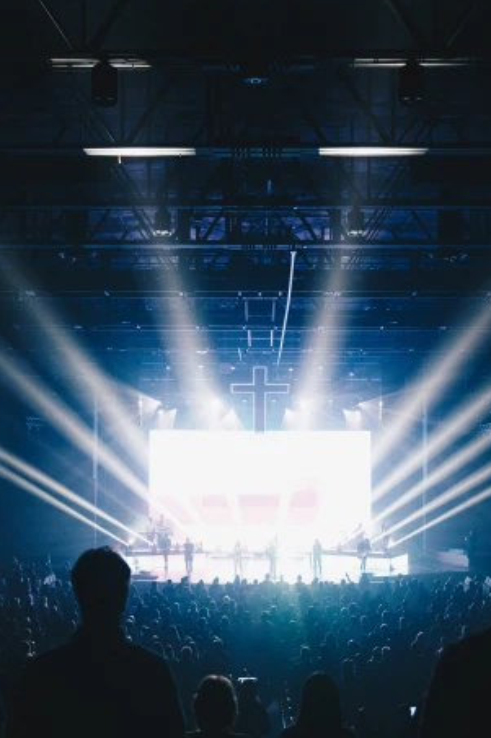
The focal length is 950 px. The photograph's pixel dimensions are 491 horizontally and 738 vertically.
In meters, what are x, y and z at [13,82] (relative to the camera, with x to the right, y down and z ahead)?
(-3.06, -3.77, 12.79)

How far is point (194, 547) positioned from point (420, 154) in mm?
21573

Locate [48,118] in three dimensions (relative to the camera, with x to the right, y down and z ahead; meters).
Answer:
(-2.93, -3.71, 14.33)

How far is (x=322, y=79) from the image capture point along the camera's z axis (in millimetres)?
12736

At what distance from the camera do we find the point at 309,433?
102 ft

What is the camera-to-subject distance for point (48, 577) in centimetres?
2630

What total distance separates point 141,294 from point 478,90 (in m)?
7.21

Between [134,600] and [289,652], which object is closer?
[289,652]

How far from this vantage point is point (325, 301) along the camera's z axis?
68.8ft

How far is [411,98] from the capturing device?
29.5 ft

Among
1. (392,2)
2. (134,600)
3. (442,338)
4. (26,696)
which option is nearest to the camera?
(26,696)

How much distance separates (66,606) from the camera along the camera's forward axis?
1574cm

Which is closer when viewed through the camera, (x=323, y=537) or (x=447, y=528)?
(x=447, y=528)

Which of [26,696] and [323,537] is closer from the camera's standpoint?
[26,696]

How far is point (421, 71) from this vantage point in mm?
8933

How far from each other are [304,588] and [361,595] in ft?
4.34

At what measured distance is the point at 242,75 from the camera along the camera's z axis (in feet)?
28.9

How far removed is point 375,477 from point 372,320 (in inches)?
445

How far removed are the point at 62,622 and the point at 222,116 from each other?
7.48 meters

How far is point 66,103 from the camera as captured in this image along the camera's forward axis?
531 inches

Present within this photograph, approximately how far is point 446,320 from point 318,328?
377 centimetres

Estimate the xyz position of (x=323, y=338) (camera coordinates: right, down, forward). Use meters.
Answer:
(2.09, -0.80, 25.56)

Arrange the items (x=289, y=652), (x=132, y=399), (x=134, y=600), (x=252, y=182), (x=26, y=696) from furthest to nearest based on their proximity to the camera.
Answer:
(x=132, y=399)
(x=134, y=600)
(x=252, y=182)
(x=289, y=652)
(x=26, y=696)
